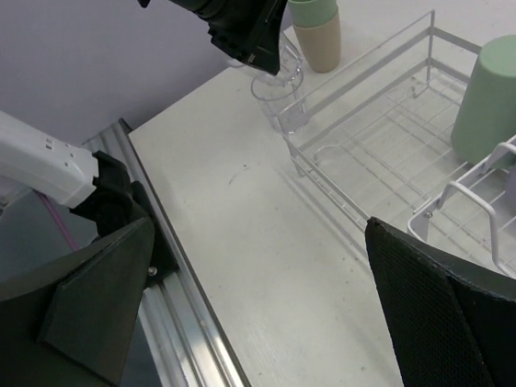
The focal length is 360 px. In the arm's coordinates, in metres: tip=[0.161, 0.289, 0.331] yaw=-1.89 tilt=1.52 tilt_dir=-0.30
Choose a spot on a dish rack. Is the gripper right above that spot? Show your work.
Dish rack: at (372, 143)
Spot straight below the gripper: (349, 354)
Error right in the image ~ 0.075 m
Error up in the image ~ 0.282 m
Image right, in the arm's axes = (cos(yaw), sin(yaw)) = (cos(-1.89), sin(-1.89)) = (-0.314, -0.949)
Image up, in the arm's axes = (-sin(yaw), cos(yaw)) = (0.949, -0.314)
Move = error right * image right + error up * image up = 0.075 * (-0.314, -0.949) + 0.282 * (0.949, -0.314) = (0.244, -0.160) m
Target = tip + move = (0.161, 0.289) + (0.244, -0.160) = (0.405, 0.129) m
Length of the move = sqrt(0.244**2 + (-0.160)**2) = 0.292 m
Lined up (within 0.02 m)? 0.292 >= 0.02, so no
